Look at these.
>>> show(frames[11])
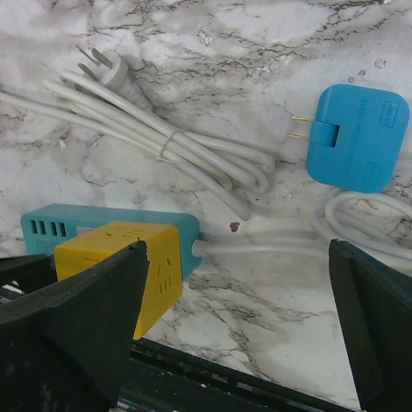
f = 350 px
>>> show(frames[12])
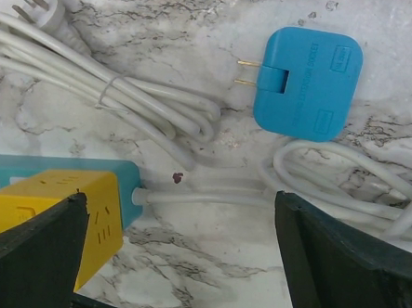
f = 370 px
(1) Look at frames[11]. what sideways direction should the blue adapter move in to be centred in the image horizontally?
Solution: Left.
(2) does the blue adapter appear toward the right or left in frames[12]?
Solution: Right.
